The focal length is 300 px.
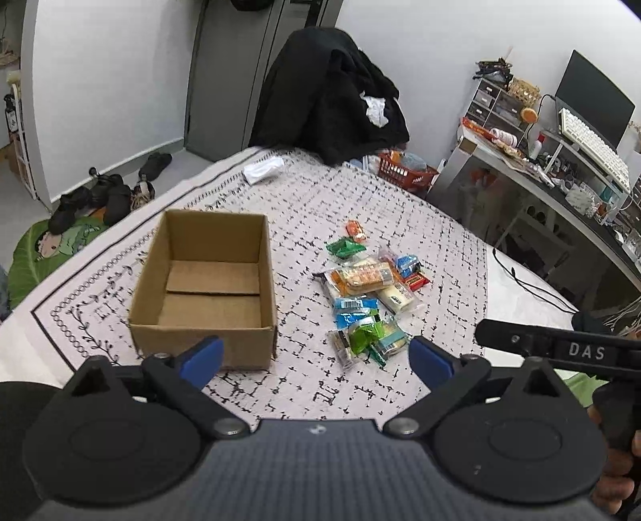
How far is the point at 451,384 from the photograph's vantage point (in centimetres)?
7.6

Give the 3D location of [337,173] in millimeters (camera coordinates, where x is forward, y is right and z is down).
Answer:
(744, 52, -244)

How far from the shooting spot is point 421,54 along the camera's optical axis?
2.824ft

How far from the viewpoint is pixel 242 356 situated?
30.5 centimetres

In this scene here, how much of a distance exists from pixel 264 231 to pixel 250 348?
0.181 meters

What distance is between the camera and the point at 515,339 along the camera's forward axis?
140 mm

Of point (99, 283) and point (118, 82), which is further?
point (118, 82)

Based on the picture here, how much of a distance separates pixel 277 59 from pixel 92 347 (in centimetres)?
87.4

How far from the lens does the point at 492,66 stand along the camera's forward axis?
2.350 feet

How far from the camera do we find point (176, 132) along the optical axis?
1.493m

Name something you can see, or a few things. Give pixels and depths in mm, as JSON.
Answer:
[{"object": "snacks", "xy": [369, 289], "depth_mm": 446}, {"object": "black jacket", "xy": [333, 92], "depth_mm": 688}, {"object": "red basket", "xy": [405, 170], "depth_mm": 747}, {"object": "open cardboard box", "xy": [208, 289], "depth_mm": 416}, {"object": "patterned cloth", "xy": [401, 209], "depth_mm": 707}]

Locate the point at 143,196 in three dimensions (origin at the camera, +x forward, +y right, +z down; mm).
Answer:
(1050, -712, -293)

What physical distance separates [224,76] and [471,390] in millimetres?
1646

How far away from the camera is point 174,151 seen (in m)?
1.549

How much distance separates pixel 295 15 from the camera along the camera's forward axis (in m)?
0.947

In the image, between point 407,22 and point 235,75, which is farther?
point 235,75

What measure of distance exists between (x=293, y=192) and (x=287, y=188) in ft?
0.062
